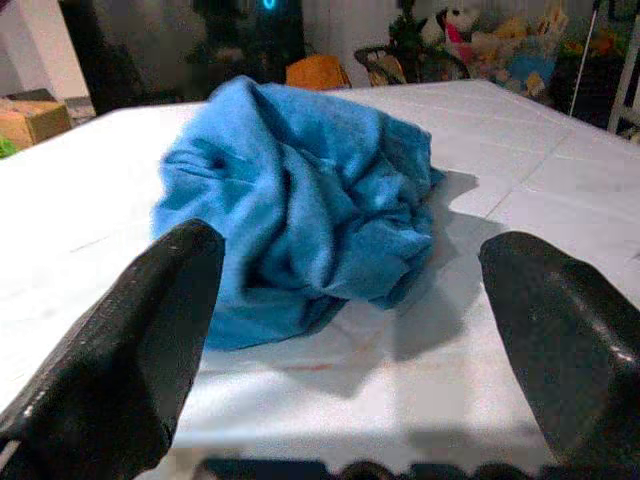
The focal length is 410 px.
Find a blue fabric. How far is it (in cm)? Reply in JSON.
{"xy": [312, 182], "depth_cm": 17.5}
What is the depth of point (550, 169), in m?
0.36
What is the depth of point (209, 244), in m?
0.09
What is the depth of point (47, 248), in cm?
29.8
